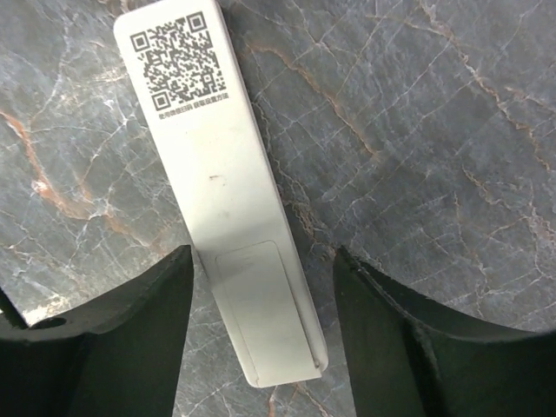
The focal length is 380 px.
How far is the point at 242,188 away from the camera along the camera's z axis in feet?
0.438

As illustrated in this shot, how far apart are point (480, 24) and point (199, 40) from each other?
10.3 cm

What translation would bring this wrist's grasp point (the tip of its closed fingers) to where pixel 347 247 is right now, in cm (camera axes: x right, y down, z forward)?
(3.5, -0.1, 1.2)

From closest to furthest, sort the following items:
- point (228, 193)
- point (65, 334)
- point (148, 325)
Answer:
point (65, 334) < point (148, 325) < point (228, 193)

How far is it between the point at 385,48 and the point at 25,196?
0.157m

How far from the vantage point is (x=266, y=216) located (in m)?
0.137

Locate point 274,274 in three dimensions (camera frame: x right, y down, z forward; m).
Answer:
(-0.001, 0.025, 0.143)

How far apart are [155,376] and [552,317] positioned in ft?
0.567

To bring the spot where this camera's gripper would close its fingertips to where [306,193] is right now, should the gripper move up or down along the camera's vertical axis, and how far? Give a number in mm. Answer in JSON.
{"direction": "up", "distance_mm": 24}

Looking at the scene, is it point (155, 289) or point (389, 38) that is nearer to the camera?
point (155, 289)

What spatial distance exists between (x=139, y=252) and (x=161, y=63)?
80 mm

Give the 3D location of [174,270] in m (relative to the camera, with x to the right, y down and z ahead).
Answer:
(-0.032, 0.019, 0.116)

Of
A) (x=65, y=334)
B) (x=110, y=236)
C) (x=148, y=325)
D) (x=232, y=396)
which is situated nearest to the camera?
(x=65, y=334)

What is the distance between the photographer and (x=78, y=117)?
146 mm

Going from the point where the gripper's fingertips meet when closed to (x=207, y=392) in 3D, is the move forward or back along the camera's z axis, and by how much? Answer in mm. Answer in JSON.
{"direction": "forward", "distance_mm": 30}

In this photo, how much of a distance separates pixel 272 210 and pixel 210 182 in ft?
0.079

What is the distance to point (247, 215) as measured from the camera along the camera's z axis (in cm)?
13.6

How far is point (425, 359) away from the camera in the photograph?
65mm

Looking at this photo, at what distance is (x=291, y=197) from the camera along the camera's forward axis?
156 mm

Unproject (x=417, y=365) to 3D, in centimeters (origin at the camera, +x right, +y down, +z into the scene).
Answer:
(2.5, 2.9, 6.9)

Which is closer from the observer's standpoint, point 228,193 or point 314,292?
point 228,193

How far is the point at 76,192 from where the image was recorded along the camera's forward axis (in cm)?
15.4

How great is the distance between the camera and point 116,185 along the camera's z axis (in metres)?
0.153

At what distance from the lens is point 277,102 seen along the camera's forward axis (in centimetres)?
14.6

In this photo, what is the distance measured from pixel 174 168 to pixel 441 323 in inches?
3.78

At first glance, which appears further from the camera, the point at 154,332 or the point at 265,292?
the point at 265,292

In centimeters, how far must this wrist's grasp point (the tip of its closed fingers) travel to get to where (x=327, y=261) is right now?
3.1
